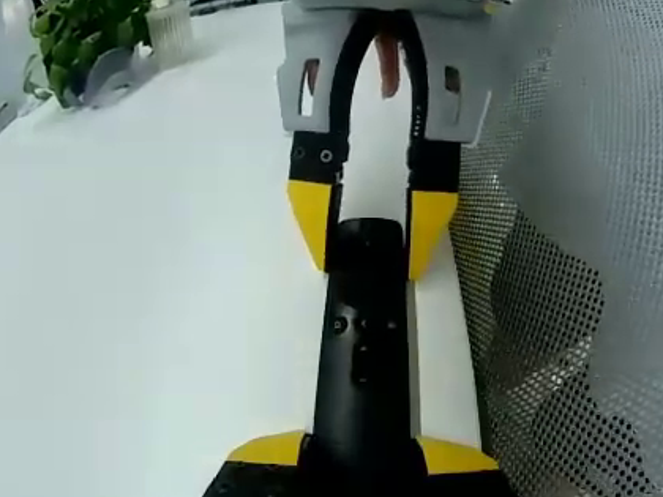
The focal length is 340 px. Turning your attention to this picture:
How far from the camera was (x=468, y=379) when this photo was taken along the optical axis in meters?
0.134

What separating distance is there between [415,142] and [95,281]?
208 mm

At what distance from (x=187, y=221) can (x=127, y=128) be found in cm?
23.2

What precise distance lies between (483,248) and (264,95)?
0.287m

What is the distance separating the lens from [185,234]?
0.663 feet

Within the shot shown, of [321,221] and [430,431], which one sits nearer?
[430,431]

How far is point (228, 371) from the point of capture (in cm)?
14.2

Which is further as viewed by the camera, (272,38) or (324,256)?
(272,38)

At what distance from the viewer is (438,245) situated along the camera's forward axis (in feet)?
0.615

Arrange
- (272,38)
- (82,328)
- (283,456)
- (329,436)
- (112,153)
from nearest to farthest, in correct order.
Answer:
(283,456) → (329,436) → (82,328) → (112,153) → (272,38)

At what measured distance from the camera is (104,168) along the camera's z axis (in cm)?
27.4

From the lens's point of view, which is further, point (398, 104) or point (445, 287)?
point (398, 104)

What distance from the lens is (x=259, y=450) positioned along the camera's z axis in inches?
3.26

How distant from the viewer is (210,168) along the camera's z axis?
250 mm

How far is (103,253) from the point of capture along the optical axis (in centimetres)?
19.6

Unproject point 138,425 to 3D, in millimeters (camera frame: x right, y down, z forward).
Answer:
(-94, 80, 122)

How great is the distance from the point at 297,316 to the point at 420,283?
66 mm

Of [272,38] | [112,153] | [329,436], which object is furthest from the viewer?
[272,38]

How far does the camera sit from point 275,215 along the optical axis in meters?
0.208

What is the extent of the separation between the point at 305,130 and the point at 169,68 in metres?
0.529

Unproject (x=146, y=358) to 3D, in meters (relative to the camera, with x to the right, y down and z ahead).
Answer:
(-0.097, 0.054, 0.145)

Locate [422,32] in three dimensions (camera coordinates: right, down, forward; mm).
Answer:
(36, -94, 117)

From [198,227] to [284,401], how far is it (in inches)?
4.97
